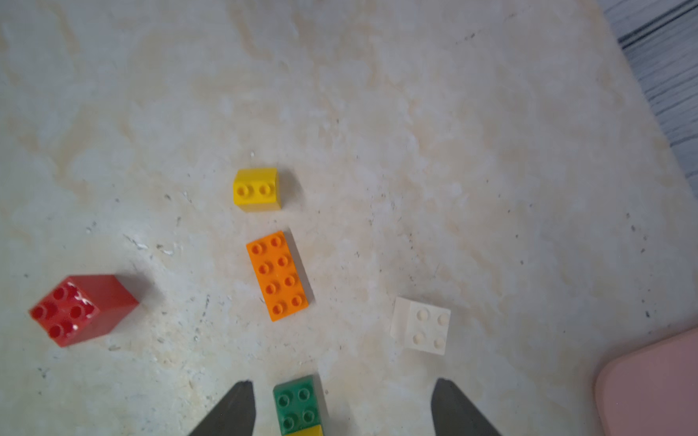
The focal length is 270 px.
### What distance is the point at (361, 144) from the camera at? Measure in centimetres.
Approx. 24.5 centimetres

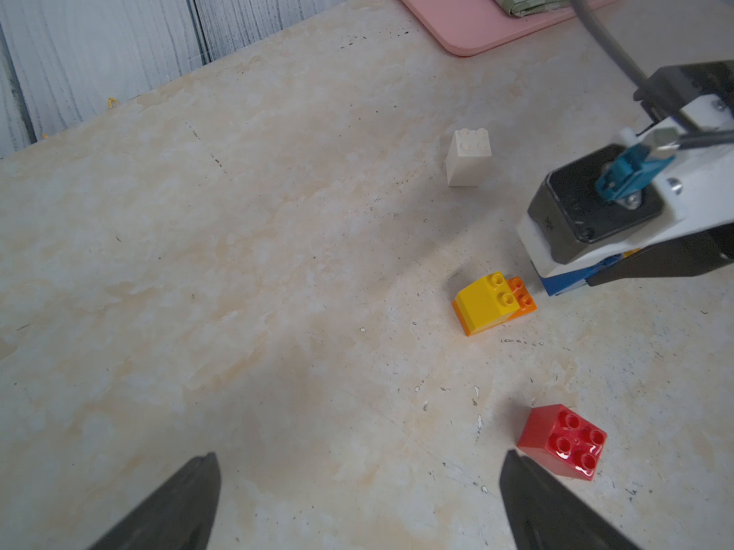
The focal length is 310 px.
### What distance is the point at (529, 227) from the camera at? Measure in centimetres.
Approx. 15.1 centimetres

